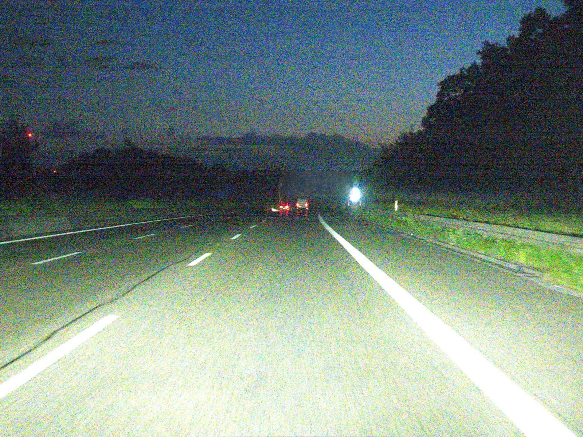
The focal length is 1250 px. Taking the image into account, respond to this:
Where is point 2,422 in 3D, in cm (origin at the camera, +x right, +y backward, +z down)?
(-197, -852, 138)

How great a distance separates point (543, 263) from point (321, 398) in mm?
16199

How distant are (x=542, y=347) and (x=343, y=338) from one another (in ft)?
6.98

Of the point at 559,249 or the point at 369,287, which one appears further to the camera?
the point at 559,249

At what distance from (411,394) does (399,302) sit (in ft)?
27.0

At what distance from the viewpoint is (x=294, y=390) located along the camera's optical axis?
9.95 metres

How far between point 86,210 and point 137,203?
18.6 m

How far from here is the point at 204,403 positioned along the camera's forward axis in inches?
367

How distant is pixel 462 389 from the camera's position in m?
10.0

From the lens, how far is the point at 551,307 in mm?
17225

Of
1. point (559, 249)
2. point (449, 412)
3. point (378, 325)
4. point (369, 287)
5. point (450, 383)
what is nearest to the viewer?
point (449, 412)

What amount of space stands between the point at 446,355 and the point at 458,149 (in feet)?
174

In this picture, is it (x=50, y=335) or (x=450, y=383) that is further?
(x=50, y=335)

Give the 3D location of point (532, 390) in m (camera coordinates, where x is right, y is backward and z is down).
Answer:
(1.93, -9.99, 1.37)

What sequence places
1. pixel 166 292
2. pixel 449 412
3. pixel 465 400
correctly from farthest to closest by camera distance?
pixel 166 292
pixel 465 400
pixel 449 412

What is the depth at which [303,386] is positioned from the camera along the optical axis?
10206 millimetres

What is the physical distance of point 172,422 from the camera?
28.1 ft

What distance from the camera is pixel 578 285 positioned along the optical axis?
20758 mm

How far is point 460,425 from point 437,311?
27.1 feet

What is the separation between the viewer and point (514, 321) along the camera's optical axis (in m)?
15.4

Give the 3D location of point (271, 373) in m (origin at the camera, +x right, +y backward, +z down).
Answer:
(-0.17, -10.93, 1.35)

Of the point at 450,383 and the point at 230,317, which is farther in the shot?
the point at 230,317

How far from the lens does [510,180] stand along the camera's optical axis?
47878 mm
